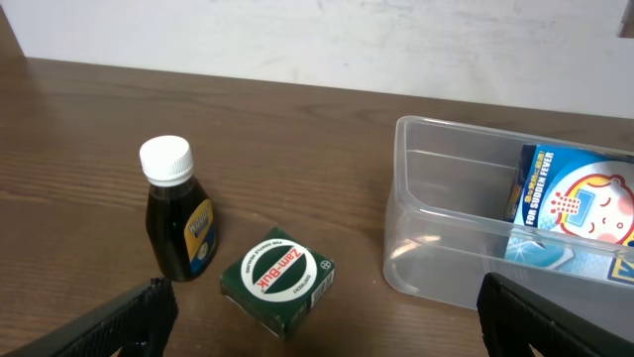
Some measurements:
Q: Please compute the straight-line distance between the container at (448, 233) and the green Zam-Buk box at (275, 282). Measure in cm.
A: That's roughly 12.2 centimetres.
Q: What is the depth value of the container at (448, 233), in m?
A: Looks like 0.202 metres.
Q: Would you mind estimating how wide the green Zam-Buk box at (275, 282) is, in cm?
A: Somewhere near 6.3 centimetres.
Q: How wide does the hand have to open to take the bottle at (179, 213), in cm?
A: About 4.4 centimetres.
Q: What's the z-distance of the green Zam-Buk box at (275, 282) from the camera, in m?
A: 0.231 metres from the camera.
